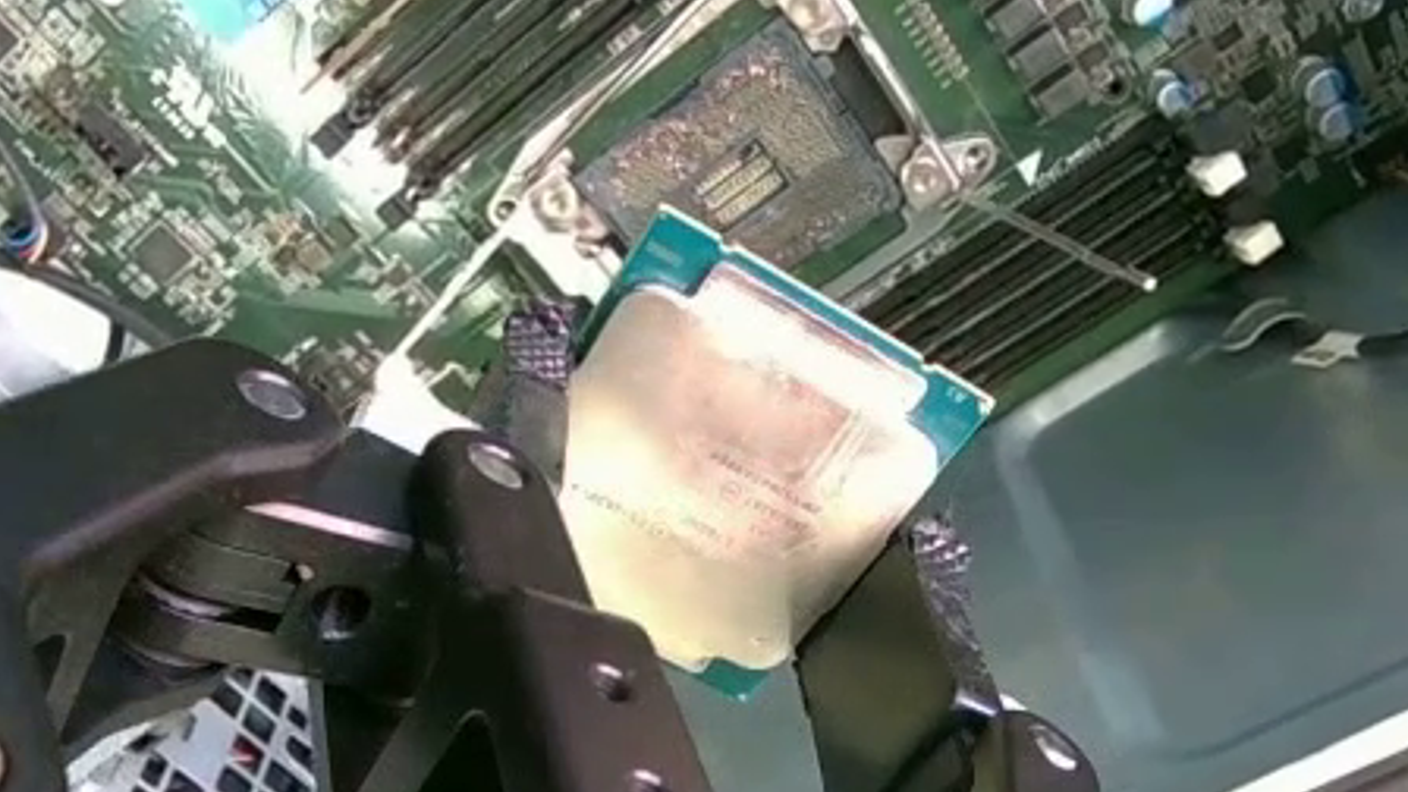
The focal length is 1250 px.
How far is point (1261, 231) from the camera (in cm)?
27.5
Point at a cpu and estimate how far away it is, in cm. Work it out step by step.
Position in the image: (768, 444)
Endpoints: (573, 367), (871, 555)
Span in the image = √((871 - 573)² + (555 - 367)²) = 352 px
True span ≈ 4.2 cm
Depth = focal length × true span / span in the image = 1250 × 4.2 / 352 = 14.9 cm
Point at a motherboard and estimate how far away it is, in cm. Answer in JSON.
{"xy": [29, 23], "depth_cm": 27.4}
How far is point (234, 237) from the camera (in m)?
0.30
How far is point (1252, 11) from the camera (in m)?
0.27
